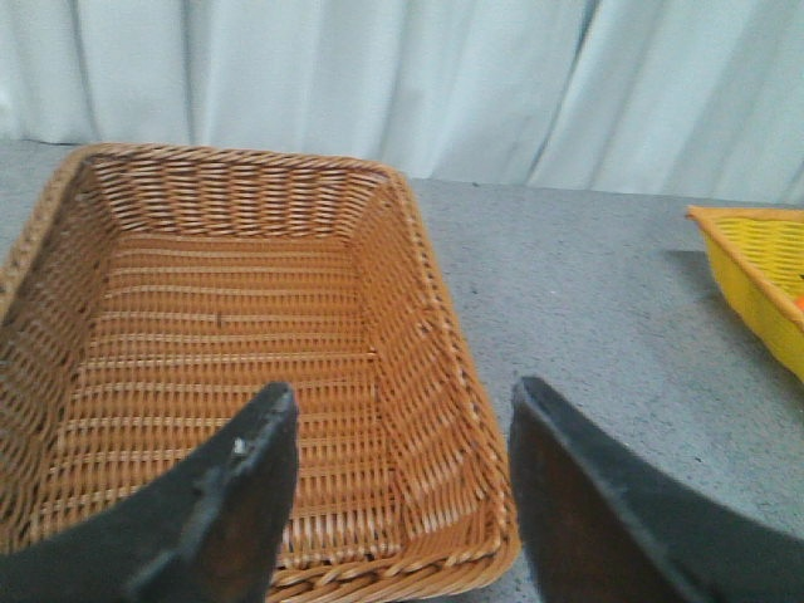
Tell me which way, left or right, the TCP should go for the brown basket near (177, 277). Left
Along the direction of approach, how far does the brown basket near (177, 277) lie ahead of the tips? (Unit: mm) About 294mm
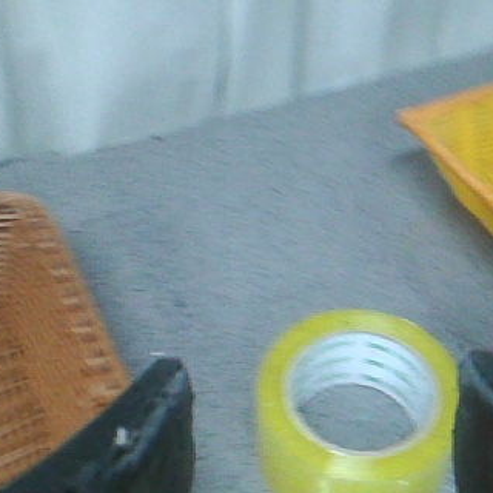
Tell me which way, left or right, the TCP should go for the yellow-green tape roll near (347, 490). Right
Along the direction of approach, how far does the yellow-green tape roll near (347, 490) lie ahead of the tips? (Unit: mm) About 202mm
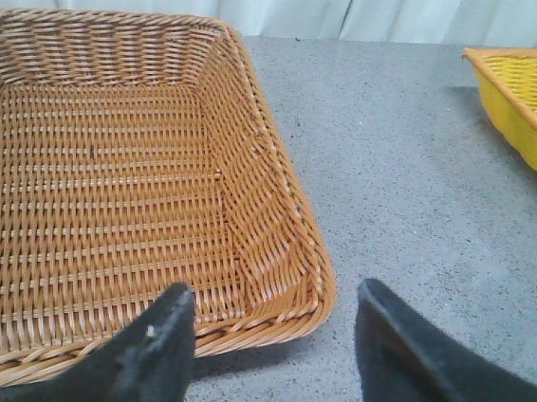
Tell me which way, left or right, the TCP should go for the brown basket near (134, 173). Left
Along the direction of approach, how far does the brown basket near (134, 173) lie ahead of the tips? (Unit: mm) About 249mm
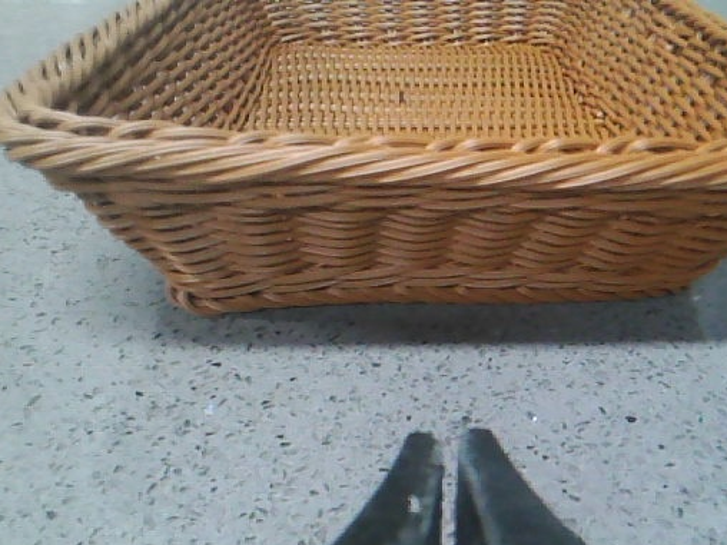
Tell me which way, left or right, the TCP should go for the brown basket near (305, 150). Left
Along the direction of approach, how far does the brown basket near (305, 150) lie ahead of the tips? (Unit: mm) About 69mm
